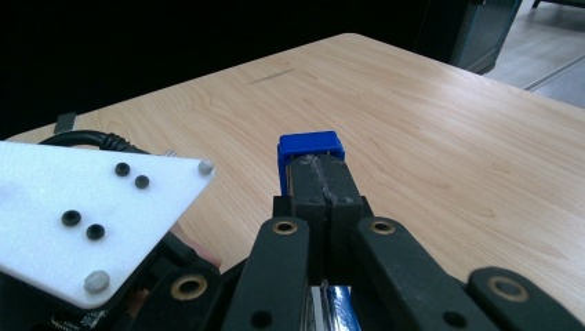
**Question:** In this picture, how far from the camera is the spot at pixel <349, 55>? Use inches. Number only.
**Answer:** 20.3

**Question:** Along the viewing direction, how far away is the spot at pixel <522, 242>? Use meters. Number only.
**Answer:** 0.230

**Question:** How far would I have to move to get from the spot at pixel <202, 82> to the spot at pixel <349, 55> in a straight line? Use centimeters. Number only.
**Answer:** 25.1

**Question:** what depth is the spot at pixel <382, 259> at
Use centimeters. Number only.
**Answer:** 6.1

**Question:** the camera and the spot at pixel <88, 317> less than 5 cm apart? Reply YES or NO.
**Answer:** NO

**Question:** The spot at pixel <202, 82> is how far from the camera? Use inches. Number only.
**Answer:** 18.1

